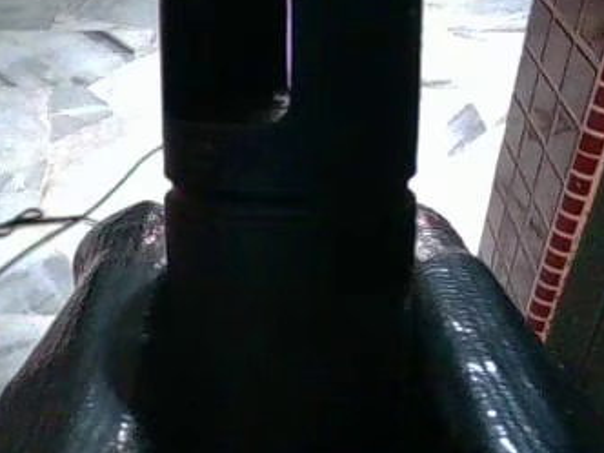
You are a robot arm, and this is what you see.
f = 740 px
(1) How far away does the point at (583, 115) sit from the point where this was shot?
(1) 0.339 meters (2) 0.581 meters
Solution: 2
(2) Camera distance of the point at (190, 291)?
(1) 0.129 meters (2) 0.063 meters
Solution: 2
(3) depth from camera for the point at (564, 73)
(1) 0.180 meters (2) 0.333 meters (3) 1.137 meters (4) 0.615 meters
Solution: 4
(4) Depth reading at the point at (584, 224)?
(1) 1.081 meters (2) 0.364 meters (3) 0.211 meters (4) 0.627 meters
Solution: 4
